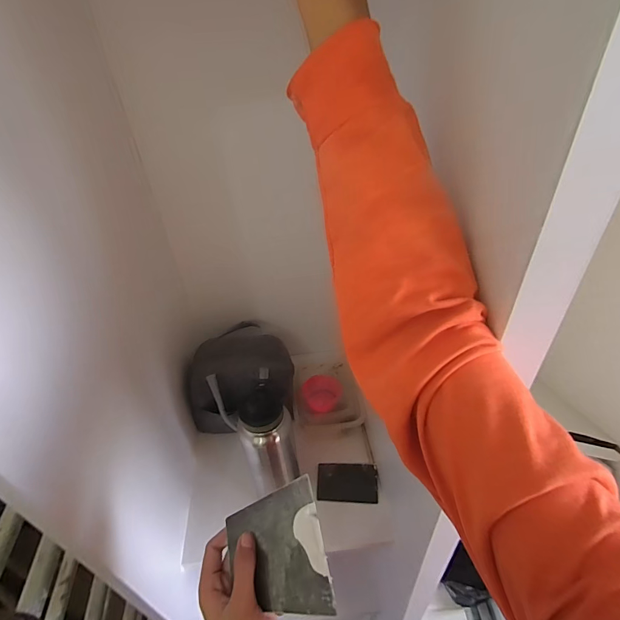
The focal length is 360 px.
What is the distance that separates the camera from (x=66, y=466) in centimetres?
33.9

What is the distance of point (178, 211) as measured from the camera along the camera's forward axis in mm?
725

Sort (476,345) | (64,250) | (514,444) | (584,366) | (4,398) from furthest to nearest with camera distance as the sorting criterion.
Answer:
(584,366) → (64,250) → (4,398) → (476,345) → (514,444)

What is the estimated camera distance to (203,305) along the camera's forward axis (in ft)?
2.707

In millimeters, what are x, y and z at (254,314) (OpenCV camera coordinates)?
(-140, 11, 894)

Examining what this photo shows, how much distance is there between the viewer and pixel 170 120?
0.653m

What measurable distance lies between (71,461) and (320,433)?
18.50 inches

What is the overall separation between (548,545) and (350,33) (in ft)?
0.955

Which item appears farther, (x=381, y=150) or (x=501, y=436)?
(x=381, y=150)

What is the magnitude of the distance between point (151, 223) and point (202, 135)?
0.642ft

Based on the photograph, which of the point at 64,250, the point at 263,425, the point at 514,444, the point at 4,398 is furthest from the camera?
the point at 263,425

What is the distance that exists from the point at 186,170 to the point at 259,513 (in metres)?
0.626

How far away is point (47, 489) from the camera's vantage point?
311 millimetres

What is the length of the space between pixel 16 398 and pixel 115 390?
149mm

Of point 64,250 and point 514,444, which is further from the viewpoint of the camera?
point 64,250

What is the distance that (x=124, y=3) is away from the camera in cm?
52.6

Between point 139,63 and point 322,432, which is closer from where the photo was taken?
point 139,63

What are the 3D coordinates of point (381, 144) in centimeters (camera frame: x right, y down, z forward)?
(4.3, -10.0, 22.4)

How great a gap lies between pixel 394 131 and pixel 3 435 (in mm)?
361

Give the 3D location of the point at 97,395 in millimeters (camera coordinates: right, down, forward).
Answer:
(-244, 97, 400)

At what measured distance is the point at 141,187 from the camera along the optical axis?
2.168 feet

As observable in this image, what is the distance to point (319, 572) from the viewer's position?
306mm

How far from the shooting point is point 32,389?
1.008 ft
